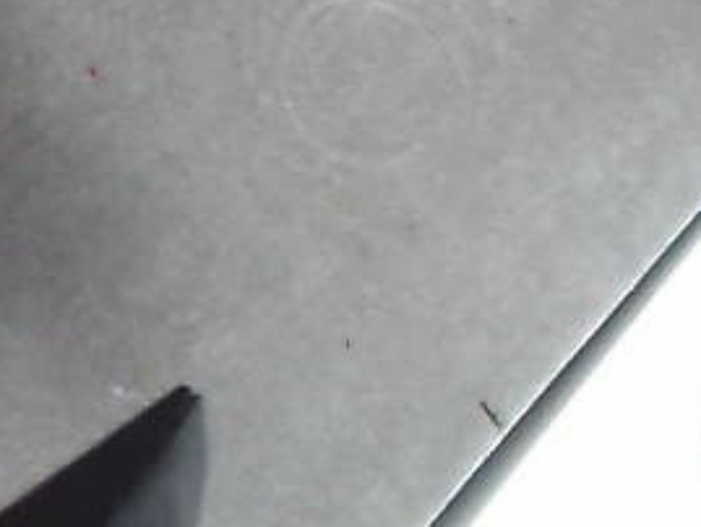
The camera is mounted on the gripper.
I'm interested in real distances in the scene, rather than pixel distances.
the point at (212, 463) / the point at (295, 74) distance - 11 centimetres
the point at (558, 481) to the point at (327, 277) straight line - 9 centimetres
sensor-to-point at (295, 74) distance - 33 centimetres
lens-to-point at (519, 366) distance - 34 centimetres
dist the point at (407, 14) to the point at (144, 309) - 12 centimetres
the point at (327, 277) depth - 33 centimetres
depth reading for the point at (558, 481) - 34 centimetres
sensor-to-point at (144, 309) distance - 31 centimetres
